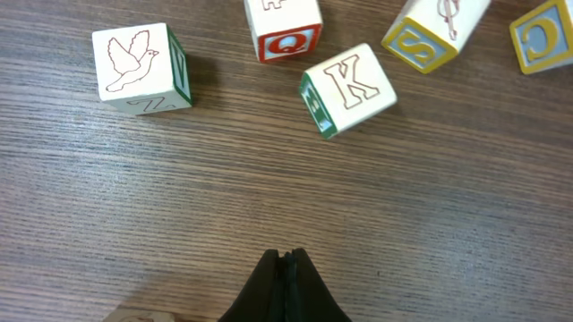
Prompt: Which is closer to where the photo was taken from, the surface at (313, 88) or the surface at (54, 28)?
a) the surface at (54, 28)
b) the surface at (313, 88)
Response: b

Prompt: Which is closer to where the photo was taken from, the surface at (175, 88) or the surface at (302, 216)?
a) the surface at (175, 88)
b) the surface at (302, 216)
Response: a

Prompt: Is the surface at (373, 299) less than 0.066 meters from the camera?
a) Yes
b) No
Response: b

